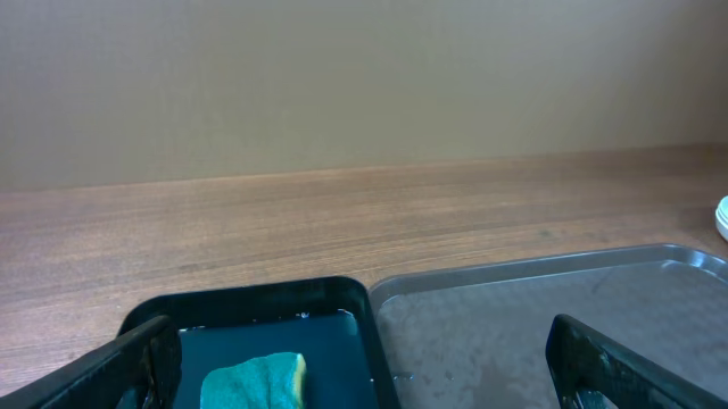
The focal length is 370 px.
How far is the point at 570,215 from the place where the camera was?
0.51 meters

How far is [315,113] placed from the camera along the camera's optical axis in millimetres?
566

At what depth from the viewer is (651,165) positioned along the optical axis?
2.219 ft

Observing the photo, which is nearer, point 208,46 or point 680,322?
point 680,322

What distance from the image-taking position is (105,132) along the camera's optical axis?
507 millimetres

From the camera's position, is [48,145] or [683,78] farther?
[683,78]

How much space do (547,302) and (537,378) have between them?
9.3 centimetres

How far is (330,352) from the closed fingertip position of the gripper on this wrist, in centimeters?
21.6

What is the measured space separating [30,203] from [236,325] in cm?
40.4

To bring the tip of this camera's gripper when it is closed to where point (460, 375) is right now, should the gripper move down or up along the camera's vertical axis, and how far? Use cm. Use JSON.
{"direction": "down", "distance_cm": 9.7}

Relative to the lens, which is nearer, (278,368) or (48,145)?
(278,368)

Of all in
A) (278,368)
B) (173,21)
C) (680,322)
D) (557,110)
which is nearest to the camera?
(278,368)

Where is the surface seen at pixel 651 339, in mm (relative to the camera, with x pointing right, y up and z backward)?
(250, -116, -318)

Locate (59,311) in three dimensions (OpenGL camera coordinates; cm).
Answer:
(-27.5, -9.6, -33.0)

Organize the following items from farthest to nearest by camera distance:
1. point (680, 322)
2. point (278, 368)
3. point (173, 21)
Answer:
point (173, 21)
point (680, 322)
point (278, 368)

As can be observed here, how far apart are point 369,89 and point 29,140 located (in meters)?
0.47

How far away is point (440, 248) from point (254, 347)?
0.23 m

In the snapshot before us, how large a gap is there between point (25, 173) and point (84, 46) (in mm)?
206

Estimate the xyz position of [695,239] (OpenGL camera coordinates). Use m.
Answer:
(0.421, -0.043, -0.464)

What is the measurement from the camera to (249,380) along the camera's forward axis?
0.24 m

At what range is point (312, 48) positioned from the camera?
1.698 ft

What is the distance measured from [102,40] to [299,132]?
271 mm

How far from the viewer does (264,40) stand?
1.631 feet

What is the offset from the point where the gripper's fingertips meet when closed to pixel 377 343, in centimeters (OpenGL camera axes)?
(1.0, -6.7, -17.3)

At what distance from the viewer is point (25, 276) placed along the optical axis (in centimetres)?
37.0

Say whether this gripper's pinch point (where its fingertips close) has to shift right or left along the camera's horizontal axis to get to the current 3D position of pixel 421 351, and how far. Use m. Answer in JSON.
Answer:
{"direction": "right", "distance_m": 0.047}

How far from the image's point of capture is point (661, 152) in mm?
738
